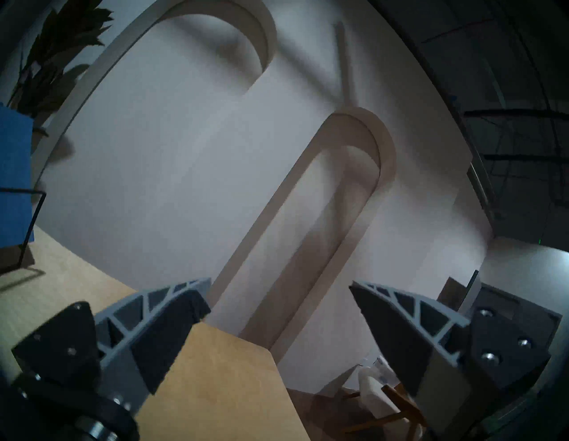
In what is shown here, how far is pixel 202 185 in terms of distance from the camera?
122.3 centimetres

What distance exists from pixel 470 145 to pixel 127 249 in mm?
3421

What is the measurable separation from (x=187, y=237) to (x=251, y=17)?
5.154 feet

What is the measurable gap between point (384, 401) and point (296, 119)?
2.17 meters

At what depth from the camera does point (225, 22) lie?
4.106 feet

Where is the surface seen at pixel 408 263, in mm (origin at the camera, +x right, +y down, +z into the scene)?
(1194, 405, 1944)

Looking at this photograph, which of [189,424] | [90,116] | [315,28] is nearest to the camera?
[189,424]

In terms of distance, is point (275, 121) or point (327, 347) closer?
point (275, 121)

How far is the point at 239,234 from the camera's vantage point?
133.9 centimetres

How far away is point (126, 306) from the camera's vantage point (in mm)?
70

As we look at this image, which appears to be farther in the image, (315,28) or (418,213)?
(418,213)

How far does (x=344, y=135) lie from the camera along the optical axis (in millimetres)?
1712

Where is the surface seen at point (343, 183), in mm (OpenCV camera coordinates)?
(512, -302, 1776)

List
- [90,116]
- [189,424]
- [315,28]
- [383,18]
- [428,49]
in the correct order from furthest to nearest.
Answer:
[428,49]
[383,18]
[315,28]
[90,116]
[189,424]

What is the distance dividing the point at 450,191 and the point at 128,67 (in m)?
2.92

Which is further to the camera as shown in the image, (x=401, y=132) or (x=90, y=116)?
(x=401, y=132)

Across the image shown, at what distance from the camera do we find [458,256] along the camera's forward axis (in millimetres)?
2634

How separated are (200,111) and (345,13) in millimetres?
1307

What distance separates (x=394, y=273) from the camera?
6.214 ft

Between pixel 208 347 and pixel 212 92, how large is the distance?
1.43 m

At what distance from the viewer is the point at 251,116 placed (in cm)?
125.1

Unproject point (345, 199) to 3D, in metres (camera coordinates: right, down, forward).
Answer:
(0.542, -0.171, 1.808)

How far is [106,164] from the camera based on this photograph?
1171 millimetres
